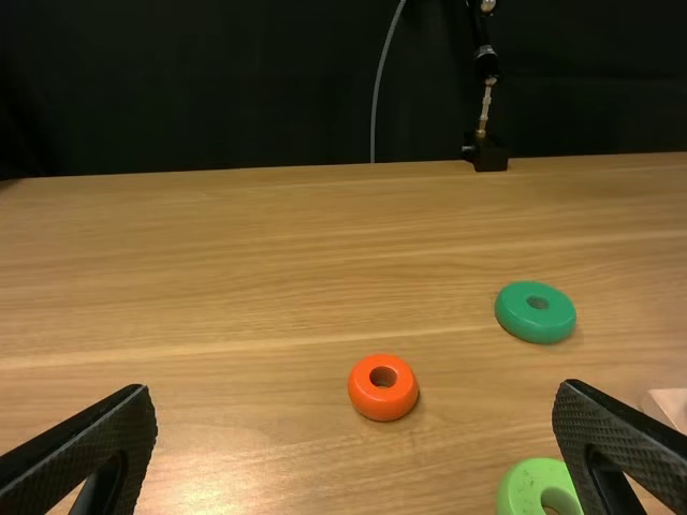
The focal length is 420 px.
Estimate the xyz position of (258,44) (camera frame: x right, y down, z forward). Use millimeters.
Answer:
(-129, -306, 605)

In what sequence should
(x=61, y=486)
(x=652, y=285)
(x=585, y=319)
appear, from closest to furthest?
1. (x=61, y=486)
2. (x=585, y=319)
3. (x=652, y=285)

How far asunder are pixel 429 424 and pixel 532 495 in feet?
0.223

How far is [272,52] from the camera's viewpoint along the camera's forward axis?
2.008 ft

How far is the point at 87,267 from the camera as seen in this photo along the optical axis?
15.29 inches

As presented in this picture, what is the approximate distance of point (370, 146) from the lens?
2.304 ft

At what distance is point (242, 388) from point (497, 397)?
165 mm

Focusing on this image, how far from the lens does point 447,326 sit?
325 millimetres

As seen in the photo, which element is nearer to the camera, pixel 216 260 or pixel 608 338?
pixel 608 338

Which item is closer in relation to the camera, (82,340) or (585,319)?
(82,340)

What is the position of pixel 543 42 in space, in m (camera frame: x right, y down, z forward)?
(0.308, -0.335, 0.653)

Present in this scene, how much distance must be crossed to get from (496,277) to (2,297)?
0.426 m

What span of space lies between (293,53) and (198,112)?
6.74 inches

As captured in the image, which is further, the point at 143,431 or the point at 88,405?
the point at 88,405

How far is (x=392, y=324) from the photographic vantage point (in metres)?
0.326

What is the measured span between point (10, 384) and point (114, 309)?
8.3 centimetres

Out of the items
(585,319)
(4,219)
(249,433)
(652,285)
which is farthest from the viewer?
(4,219)

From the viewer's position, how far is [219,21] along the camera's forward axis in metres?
0.583

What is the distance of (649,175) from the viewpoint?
580 mm

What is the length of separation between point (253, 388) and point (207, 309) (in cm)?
9.5

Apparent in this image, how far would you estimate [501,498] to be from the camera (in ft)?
0.665

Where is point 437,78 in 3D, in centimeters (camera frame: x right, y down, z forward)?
(14.0, -27.6, 65.2)

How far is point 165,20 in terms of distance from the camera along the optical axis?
0.573 metres
